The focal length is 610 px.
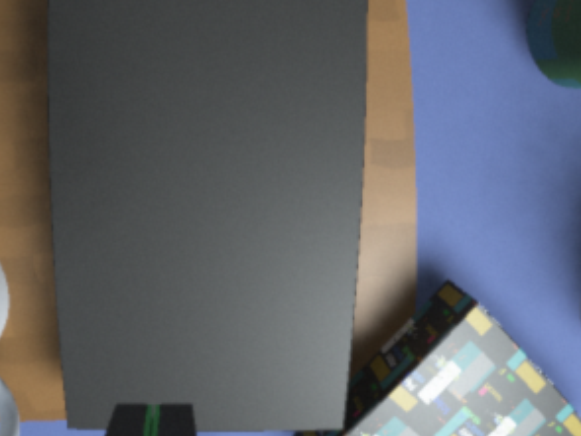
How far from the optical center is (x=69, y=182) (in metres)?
0.23

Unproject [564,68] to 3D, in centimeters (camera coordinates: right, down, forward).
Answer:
(13.1, -7.2, 26.8)

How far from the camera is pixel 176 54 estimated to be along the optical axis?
0.761 ft

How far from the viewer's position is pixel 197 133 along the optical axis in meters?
0.24

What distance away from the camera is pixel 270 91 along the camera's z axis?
0.24 meters

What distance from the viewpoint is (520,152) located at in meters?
0.30

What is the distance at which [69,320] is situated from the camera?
24.6cm

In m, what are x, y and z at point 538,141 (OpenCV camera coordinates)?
(0.131, -0.041, 0.303)

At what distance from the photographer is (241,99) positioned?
23.9 cm

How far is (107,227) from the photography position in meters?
0.24
